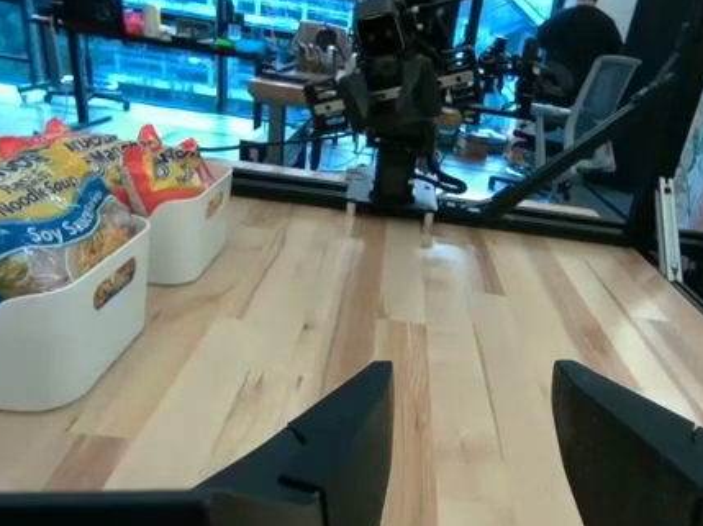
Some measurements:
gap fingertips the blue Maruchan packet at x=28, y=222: 30.7 cm
